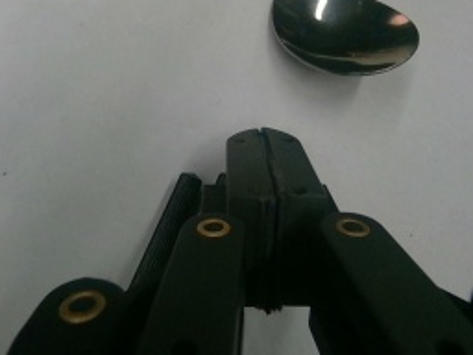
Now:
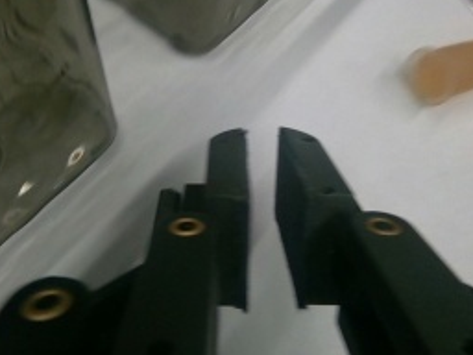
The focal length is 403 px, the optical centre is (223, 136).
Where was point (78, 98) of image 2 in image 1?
out of view
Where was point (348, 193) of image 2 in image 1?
on the gripper
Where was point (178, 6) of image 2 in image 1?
out of view
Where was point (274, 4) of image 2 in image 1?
out of view
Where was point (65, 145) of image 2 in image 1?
out of view
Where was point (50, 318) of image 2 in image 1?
on the gripper
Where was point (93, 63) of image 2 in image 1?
out of view
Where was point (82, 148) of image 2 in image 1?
out of view
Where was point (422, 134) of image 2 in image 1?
out of view
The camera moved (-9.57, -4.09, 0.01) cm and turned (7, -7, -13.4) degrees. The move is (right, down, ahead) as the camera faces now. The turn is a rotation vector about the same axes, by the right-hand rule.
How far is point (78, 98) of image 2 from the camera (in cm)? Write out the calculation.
In image 1: out of view, so can't triangulate
Depth by eye: about 9.8 cm
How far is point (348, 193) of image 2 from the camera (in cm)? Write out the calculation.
In image 1: it moves with the camera, so can't triangulate
Depth by eye: about 7.5 cm
